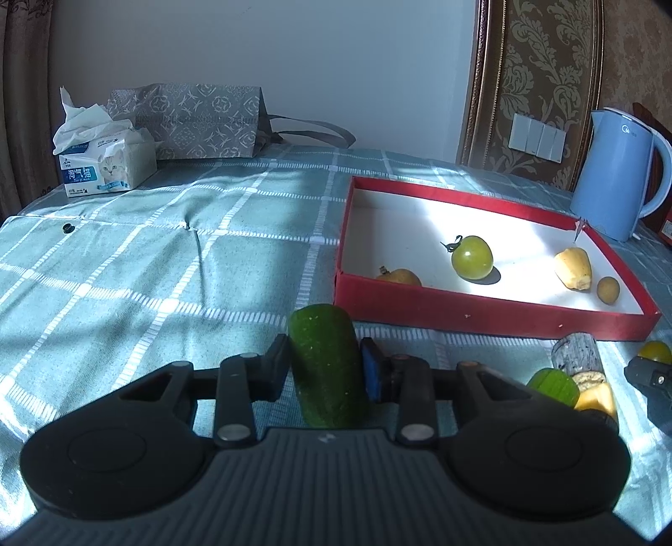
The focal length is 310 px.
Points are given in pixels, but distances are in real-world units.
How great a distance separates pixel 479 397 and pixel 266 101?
0.760 m

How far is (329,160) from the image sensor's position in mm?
495

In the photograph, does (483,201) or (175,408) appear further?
(483,201)

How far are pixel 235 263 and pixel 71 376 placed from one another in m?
0.150

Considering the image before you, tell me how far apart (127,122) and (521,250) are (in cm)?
52.4

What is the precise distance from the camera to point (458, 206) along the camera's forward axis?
33.2 cm

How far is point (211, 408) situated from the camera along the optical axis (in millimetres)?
133

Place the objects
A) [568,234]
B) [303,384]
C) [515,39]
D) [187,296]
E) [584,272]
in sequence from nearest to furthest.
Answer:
[303,384] < [187,296] < [584,272] < [568,234] < [515,39]

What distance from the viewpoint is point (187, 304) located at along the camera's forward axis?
19.5 centimetres

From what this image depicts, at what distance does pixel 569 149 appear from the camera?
60.5 centimetres

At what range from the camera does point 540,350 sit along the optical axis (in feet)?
0.590

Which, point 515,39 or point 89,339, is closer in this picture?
point 89,339

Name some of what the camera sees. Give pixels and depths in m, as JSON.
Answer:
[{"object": "grey patterned bag", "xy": [189, 122], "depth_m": 0.433}, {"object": "yellowish fruit", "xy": [399, 277], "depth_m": 0.190}, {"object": "tissue pack", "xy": [104, 164], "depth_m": 0.326}, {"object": "red tray", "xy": [482, 313], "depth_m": 0.176}]

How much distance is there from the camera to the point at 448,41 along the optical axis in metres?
0.545

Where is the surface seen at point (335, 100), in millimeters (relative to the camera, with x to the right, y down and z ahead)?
(19, -387, 657)

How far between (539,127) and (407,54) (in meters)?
0.364

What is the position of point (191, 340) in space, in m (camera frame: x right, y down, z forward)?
(-0.081, 0.044, 0.170)

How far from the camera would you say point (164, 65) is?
61.7 centimetres
